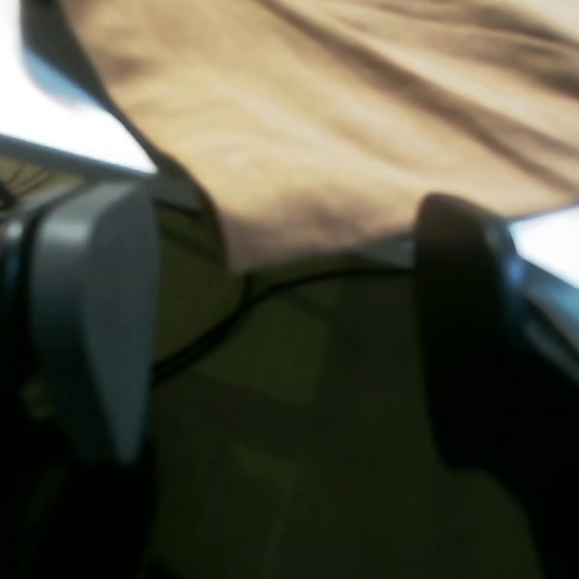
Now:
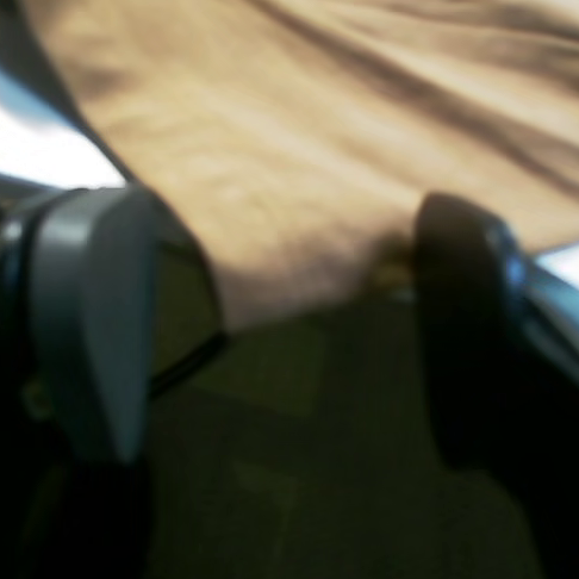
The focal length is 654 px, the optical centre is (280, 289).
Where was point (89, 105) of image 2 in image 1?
[116, 87]
